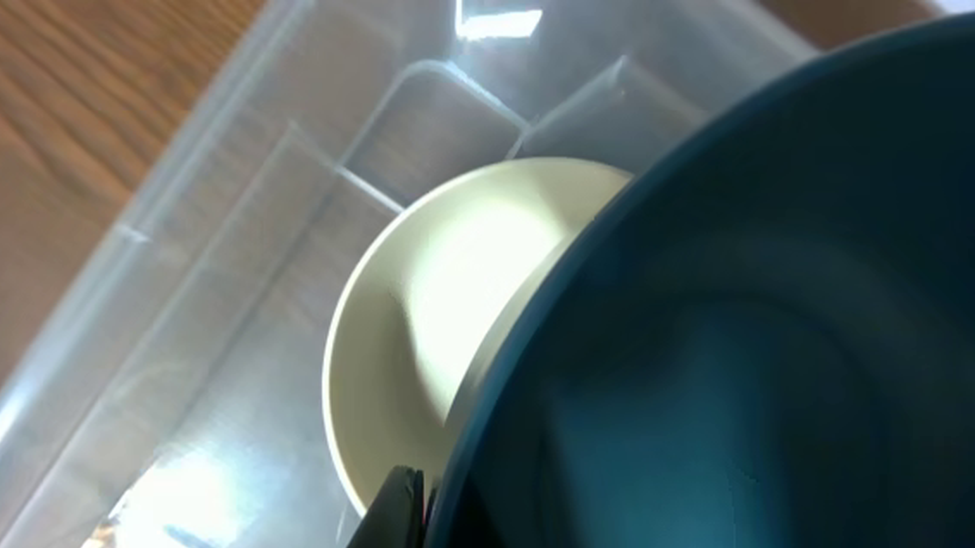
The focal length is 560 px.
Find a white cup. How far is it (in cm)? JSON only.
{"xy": [457, 252], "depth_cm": 22.8}
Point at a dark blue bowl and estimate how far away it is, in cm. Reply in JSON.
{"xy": [714, 467], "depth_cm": 13.4}
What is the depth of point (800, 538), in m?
0.140
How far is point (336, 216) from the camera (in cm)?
28.2
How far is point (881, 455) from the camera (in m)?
0.143
